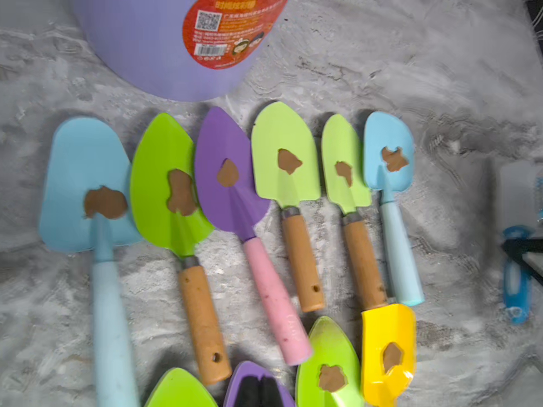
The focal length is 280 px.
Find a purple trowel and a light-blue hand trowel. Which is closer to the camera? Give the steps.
Purple trowel: at (234, 207), depth ≈ 25.2 cm
Light-blue hand trowel: at (87, 221), depth ≈ 21.4 cm
Compare the depths: 21.4 < 25.2
Closer to the camera: light-blue hand trowel
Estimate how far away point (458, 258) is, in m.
0.35
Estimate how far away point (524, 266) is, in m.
0.32
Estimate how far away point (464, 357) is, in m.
0.33
